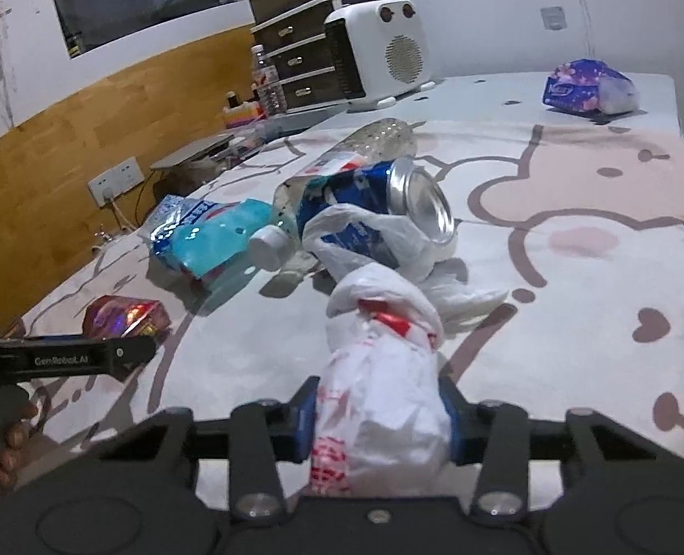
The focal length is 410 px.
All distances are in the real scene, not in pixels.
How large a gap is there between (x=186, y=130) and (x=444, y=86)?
2.727ft

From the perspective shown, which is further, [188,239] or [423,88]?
[423,88]

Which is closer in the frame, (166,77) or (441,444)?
(441,444)

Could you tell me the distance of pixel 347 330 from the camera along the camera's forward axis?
0.145 metres

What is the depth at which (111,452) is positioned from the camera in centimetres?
7.1

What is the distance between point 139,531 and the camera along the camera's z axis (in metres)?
0.046

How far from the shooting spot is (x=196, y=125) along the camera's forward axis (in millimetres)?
1248

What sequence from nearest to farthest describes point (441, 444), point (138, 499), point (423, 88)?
point (138, 499) → point (441, 444) → point (423, 88)

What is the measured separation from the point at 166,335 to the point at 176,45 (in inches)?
48.36

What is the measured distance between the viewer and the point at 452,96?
0.744 metres

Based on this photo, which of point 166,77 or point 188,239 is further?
point 166,77

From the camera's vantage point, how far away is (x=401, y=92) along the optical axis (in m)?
0.831

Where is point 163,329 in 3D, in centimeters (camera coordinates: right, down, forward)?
(-14.4, 4.1, 31.0)

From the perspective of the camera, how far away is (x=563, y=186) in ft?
1.007

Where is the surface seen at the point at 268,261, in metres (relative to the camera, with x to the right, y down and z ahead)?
(-0.054, -0.012, 0.301)

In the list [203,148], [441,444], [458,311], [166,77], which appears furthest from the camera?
[166,77]

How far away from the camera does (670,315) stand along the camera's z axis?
161 millimetres

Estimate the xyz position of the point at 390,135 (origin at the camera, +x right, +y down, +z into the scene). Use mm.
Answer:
(47, -143, 398)

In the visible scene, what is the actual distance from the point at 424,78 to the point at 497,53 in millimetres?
217

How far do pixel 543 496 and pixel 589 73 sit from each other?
0.543 meters

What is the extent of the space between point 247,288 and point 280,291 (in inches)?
1.44

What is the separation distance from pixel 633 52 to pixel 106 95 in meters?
1.397

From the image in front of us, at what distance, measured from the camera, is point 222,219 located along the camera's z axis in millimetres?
350
